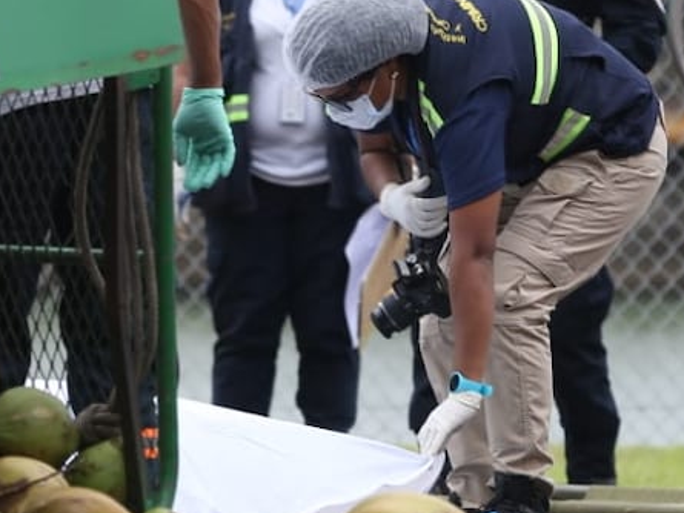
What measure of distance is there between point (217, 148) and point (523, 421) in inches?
55.6

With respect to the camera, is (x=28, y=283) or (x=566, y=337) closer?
(x=28, y=283)

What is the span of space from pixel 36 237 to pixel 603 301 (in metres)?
3.72

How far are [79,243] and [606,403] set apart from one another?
4.58 m

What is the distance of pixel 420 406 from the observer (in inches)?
656

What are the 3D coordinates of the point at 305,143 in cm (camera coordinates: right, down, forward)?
(-11, -33, 1714)

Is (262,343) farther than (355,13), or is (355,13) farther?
(262,343)

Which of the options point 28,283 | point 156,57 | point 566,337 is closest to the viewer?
point 156,57

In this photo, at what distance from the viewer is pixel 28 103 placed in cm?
1301

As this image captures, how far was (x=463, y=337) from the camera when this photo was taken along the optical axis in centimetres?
1379

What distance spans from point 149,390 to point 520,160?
1.89 meters

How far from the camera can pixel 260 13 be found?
17254mm

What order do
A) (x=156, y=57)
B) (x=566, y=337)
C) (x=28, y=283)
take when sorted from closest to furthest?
(x=156, y=57) → (x=28, y=283) → (x=566, y=337)

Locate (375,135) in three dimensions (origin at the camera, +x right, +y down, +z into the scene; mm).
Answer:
(90, -320, 15693)

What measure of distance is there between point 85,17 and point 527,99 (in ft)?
11.8

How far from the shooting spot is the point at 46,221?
42.4 ft

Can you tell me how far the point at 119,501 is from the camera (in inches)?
463

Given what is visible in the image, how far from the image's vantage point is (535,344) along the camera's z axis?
14313 millimetres

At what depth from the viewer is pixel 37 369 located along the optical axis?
12848 mm

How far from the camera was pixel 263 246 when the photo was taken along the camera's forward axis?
17.2 meters

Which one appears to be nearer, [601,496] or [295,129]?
[601,496]

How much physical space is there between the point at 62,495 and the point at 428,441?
8.74 feet

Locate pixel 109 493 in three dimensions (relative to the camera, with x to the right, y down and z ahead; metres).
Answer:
(-0.47, 0.48, 11.87)
